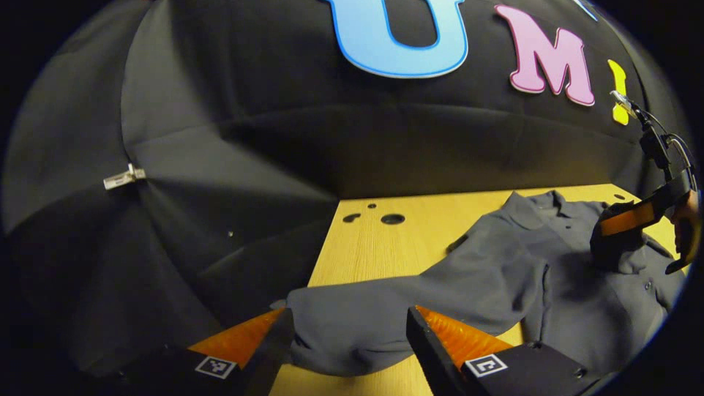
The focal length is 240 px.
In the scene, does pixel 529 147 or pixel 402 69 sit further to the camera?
pixel 529 147

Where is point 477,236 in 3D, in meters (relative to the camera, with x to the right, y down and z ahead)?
(0.220, 0.075, 0.363)

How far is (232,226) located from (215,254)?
0.087 meters

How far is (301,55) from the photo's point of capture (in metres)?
0.382

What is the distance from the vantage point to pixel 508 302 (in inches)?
8.33

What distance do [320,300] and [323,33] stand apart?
52.7 cm

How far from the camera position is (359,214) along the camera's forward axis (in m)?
0.522

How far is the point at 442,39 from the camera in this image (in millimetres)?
348

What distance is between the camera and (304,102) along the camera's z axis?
439 millimetres

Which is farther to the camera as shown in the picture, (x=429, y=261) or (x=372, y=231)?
(x=372, y=231)

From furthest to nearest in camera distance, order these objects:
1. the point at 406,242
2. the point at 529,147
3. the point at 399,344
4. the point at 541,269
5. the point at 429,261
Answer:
the point at 529,147
the point at 406,242
the point at 429,261
the point at 541,269
the point at 399,344

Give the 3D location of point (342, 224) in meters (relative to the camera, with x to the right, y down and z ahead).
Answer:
(-0.019, 0.064, 0.496)

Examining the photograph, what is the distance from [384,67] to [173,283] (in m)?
0.667

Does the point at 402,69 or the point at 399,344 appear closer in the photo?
the point at 399,344

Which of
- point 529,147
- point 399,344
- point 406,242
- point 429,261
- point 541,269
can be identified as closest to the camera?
point 399,344

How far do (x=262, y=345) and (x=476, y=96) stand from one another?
1.844ft

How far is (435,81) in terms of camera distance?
40.5 cm

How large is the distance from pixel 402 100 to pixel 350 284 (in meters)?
0.399

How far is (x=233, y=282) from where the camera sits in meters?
0.470

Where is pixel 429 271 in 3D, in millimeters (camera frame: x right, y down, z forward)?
(109, 114, 298)

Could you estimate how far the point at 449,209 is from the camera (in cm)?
49.9

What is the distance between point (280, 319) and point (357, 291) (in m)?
0.171

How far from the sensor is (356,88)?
42.4 cm
